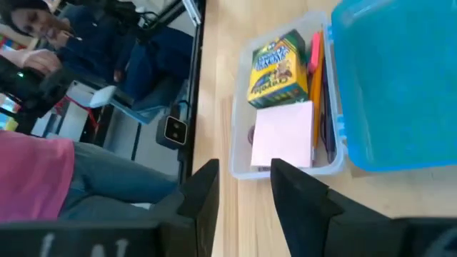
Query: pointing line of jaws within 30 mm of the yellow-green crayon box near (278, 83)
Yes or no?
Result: no
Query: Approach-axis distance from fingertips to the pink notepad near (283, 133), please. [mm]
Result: 160 mm along the approach axis.
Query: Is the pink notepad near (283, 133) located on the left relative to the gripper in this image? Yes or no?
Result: no
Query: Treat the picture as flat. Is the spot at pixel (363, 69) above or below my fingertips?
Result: The spot at pixel (363, 69) appears above the fingertips in the picture.
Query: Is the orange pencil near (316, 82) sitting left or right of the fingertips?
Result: Hmm, right.
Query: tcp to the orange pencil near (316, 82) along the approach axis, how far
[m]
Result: About 0.188 m, forward only.
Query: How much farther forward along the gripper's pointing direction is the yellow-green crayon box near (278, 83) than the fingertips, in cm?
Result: Looks like 19.0 cm.
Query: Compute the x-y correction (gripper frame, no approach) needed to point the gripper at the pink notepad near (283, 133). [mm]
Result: It's 57 mm right and 47 mm down in the gripper's frame.
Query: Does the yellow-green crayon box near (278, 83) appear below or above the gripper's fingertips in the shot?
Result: In the shot, the yellow-green crayon box near (278, 83) is above the gripper's fingertips.
